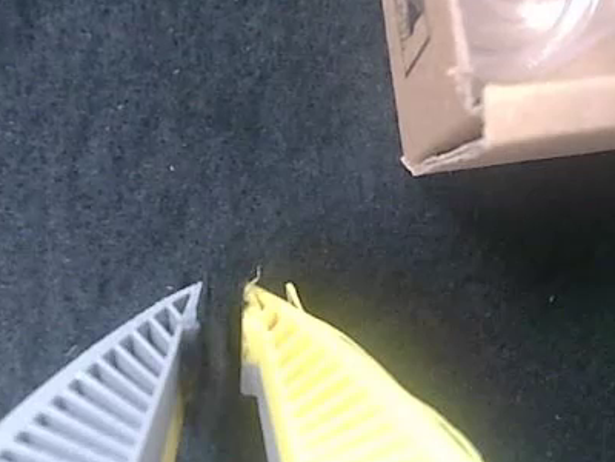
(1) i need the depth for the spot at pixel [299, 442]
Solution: Approximately 9.4 centimeters
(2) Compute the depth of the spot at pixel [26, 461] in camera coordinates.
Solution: Approximately 8.7 centimeters
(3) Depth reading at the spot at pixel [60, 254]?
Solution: Approximately 13.7 centimeters
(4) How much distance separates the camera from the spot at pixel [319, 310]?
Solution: Approximately 13.8 centimeters
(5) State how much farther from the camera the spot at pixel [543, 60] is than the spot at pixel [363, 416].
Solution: Approximately 4.5 centimeters
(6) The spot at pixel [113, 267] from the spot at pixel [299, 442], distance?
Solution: Approximately 6.1 centimeters
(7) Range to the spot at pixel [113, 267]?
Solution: Approximately 13.7 centimeters
